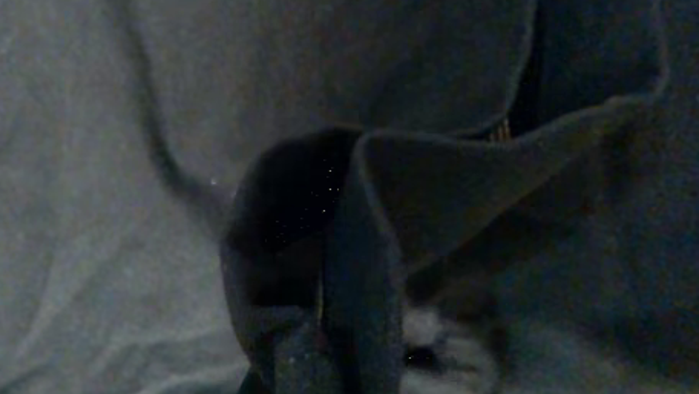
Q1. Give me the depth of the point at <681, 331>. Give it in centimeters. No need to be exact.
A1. It's roughly 10 centimeters from the lens.

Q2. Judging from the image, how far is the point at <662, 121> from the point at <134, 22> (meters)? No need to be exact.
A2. It's about 0.12 meters.

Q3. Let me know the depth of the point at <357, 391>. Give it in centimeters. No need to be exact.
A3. It's roughly 7 centimeters from the lens.

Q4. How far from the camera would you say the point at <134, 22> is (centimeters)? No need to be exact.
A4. Estimated at 12 centimeters.

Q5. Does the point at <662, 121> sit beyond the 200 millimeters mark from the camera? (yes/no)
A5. no

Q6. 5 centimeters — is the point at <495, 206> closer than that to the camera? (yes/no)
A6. no

